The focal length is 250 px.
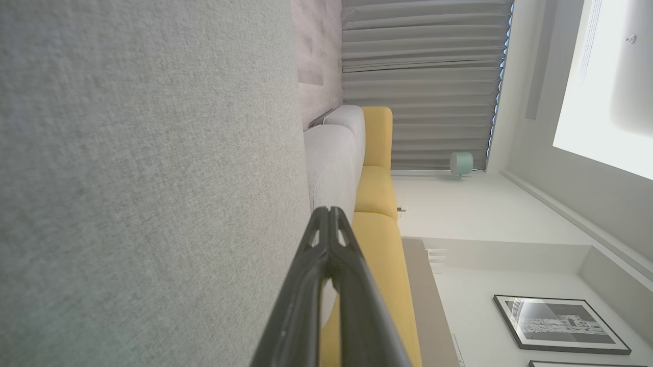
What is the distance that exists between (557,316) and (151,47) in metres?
2.156

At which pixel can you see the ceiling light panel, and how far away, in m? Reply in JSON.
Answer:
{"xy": [602, 82], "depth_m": 1.762}

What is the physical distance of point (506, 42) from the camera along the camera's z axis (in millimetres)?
2784

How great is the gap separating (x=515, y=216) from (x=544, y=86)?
1.476 metres

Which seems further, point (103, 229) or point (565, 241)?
point (565, 241)

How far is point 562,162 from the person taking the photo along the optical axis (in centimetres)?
225.5

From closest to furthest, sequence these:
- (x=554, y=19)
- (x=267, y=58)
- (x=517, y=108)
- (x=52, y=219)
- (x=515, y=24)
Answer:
(x=52, y=219) < (x=267, y=58) < (x=554, y=19) < (x=515, y=24) < (x=517, y=108)

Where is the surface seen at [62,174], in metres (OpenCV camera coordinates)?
(-0.098, -0.008, 0.087)

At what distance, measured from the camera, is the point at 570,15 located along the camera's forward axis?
2081mm

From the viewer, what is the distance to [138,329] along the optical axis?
11.8cm

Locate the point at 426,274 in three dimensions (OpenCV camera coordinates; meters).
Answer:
(0.617, 0.491, 1.534)

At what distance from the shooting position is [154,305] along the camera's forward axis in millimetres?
127

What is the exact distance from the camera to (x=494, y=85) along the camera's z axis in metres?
3.039

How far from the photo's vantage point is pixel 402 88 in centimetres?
324.1

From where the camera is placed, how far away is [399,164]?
357.7cm

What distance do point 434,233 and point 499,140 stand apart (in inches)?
79.56

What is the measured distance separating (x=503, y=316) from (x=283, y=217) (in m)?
1.805

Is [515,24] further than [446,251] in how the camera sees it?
Yes
